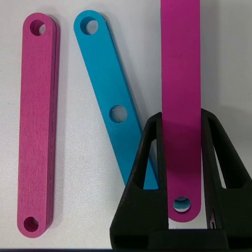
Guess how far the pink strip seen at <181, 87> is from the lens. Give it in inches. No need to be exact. Around 4 in.
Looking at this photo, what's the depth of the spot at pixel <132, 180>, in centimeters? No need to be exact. Somewhere near 9 cm.
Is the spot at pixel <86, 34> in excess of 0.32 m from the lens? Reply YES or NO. NO
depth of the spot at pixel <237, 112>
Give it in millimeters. Close to 118 mm.
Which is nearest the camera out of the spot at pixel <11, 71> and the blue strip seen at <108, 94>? Closer: the blue strip seen at <108, 94>
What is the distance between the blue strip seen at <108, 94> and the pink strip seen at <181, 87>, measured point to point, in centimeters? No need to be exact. Straight line: 4 cm.
